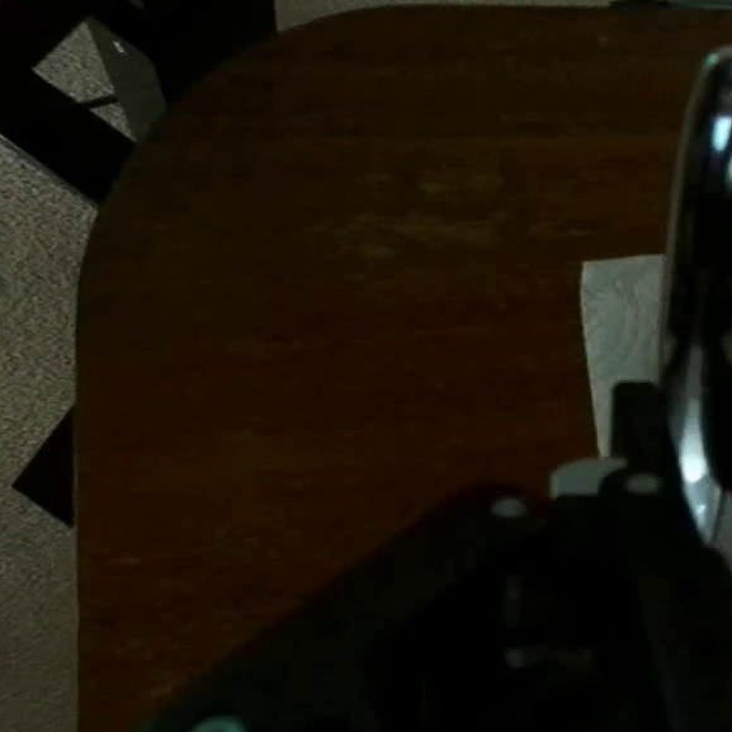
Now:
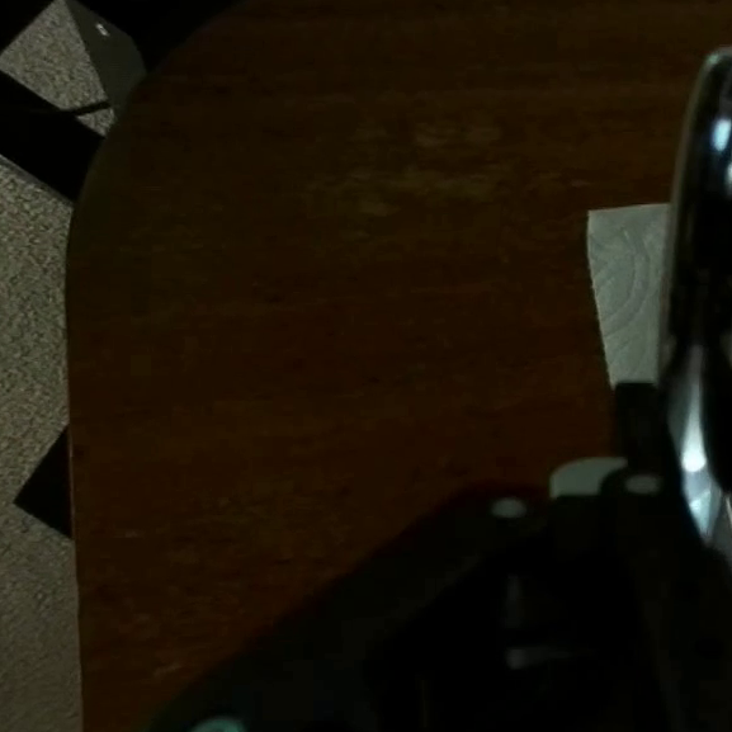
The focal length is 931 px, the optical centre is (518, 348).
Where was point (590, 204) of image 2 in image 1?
[585, 254]
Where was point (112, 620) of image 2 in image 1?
[111, 644]
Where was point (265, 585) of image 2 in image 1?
[258, 614]
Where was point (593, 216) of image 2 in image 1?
[587, 266]
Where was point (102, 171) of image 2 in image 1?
[118, 206]
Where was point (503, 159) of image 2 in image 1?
[503, 206]
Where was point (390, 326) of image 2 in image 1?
[387, 367]
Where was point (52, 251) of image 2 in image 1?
[58, 237]
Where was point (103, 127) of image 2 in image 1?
[114, 122]
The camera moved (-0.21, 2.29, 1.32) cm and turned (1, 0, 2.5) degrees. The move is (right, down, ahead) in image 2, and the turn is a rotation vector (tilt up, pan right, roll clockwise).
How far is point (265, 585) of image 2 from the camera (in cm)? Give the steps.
Same point in image 1: (258, 614)
Lens distortion: small
Without the rotation = (258, 614) rotated by (-1, 0, -2.5) degrees = (269, 643)
Parallax in y = 643 - 585 = 58 px
Pixels from centre = 643 - 348 = 295 px
Depth = (focal length * move down - pixels from centre * move ahead) / parallax = (931 * 2.29 - 295 * 1.32) / 58 = (2131.99 - 389.4) / 58 = 1742.59 / 58 = 30.0 cm
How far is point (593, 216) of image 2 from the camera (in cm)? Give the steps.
Same point in image 1: (587, 266)
Lens distortion: small
Without the rotation = (587, 266) rotated by (-1, 0, -2.5) degrees = (584, 279)
Parallax in y = 279 - 216 = 63 px
Pixels from centre = 279 - 348 = -69 px
Depth = (focal length * move down - pixels from centre * move ahead) / parallax = (931 * 2.29 - (-69) * 1.32) / 63 = (2131.99 - (-91.08)) / 63 = 2223.07 / 63 = 35.3 cm
